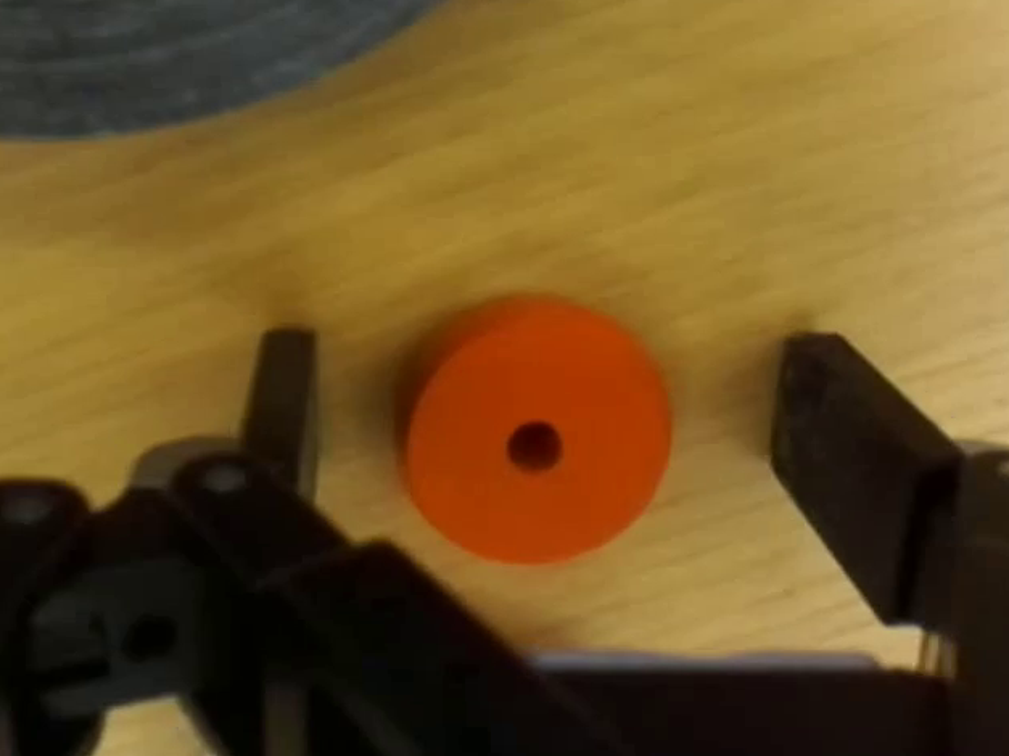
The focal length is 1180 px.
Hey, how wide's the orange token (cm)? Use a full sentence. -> The true width of the orange token is 3.7 centimetres.
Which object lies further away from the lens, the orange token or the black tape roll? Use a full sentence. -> Of the orange token and the black tape roll, the camera is farther from the orange token.
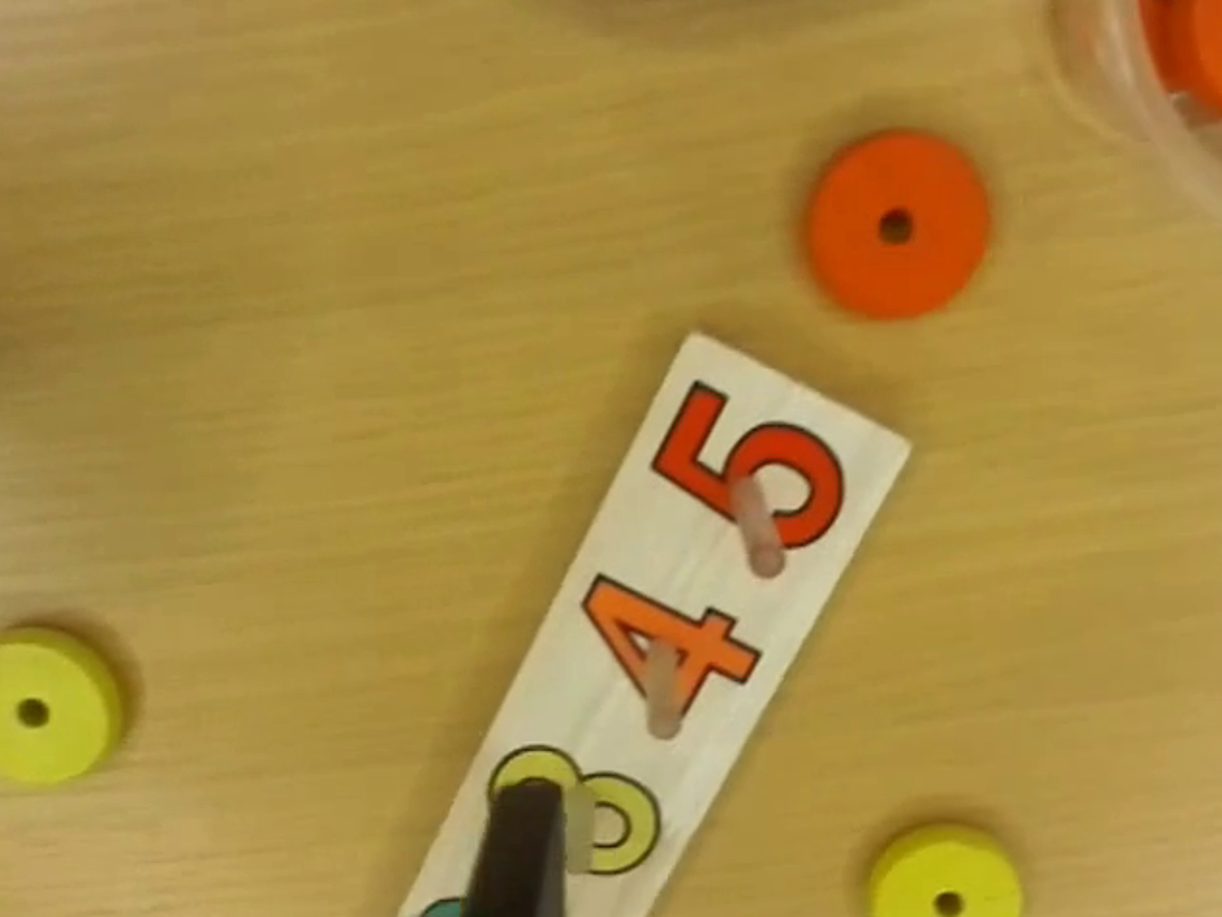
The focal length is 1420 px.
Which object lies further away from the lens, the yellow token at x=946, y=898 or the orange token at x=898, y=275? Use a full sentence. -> Of the yellow token at x=946, y=898 and the orange token at x=898, y=275, the camera is farther from the yellow token.
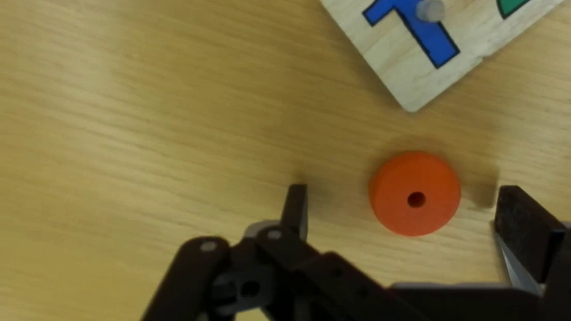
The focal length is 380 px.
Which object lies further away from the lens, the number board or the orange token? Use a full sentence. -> Of the number board and the orange token, the camera is farther from the orange token.
